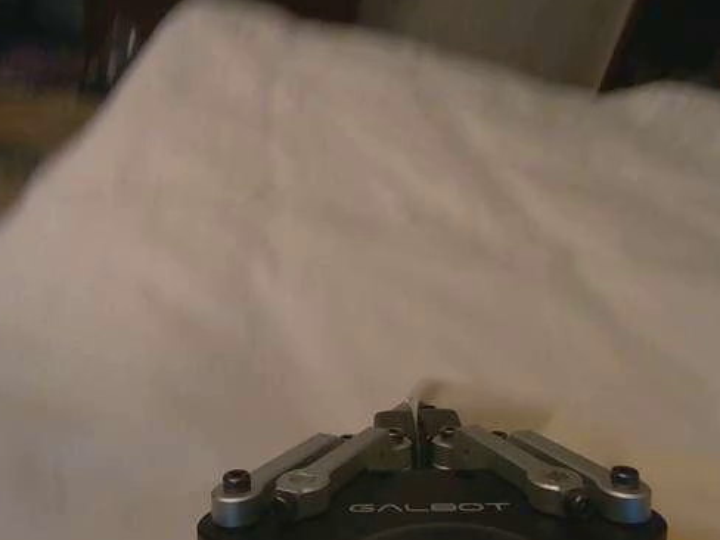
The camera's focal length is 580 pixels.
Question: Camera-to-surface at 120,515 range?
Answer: about 258 mm

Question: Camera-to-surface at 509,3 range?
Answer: about 3209 mm

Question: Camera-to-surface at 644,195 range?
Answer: about 842 mm

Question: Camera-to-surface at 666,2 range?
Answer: about 3090 mm

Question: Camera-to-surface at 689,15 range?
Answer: about 3051 mm

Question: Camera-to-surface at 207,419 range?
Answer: about 318 mm

